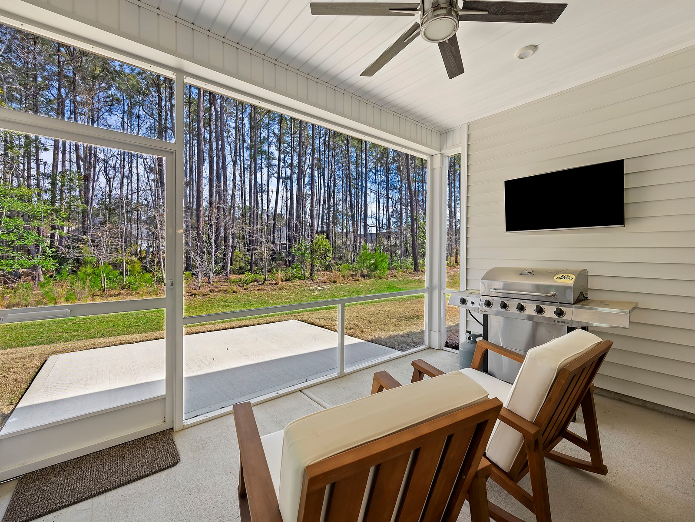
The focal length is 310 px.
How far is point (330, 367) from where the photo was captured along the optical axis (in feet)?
11.2

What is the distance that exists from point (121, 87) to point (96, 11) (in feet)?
1.35

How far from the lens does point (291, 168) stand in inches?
122

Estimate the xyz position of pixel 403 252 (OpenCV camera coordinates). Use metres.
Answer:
(0.76, -0.11, 4.17)

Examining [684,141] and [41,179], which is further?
[684,141]

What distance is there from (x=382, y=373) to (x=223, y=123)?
7.84 feet

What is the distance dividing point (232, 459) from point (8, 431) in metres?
1.28

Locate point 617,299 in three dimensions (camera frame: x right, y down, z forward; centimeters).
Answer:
(252, 35, 285)

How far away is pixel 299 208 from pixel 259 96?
1042mm

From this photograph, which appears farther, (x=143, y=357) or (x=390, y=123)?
(x=390, y=123)

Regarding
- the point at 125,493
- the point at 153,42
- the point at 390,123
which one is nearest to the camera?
the point at 125,493

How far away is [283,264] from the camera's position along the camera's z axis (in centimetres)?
304

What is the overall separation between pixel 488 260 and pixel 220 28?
136 inches

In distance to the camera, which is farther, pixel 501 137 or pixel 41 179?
pixel 501 137

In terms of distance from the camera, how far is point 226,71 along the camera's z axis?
2.49m

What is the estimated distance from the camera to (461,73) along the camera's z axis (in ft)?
7.60

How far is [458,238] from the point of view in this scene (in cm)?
419

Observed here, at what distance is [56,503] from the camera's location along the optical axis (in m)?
1.71

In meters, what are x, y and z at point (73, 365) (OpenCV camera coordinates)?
(-1.76, 0.67, 2.06)

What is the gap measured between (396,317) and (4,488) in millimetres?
3497

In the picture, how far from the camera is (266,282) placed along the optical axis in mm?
2916

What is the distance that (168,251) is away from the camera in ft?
7.90

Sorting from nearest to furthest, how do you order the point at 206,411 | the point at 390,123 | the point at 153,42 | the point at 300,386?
1. the point at 153,42
2. the point at 206,411
3. the point at 300,386
4. the point at 390,123
